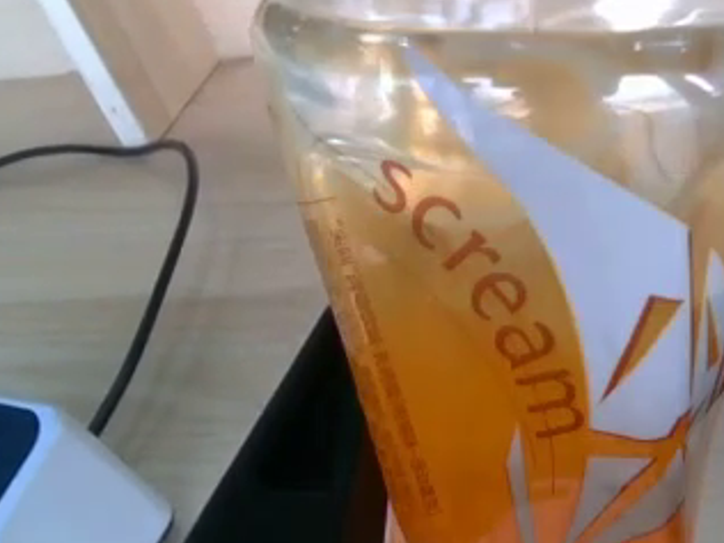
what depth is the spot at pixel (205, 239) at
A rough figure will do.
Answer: 377 millimetres
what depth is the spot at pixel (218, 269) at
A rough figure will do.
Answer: 360 millimetres
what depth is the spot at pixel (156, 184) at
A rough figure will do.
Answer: 415 millimetres
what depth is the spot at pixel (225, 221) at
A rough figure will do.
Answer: 383 millimetres
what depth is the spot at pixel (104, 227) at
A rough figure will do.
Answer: 400 millimetres
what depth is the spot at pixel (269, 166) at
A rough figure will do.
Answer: 407 millimetres
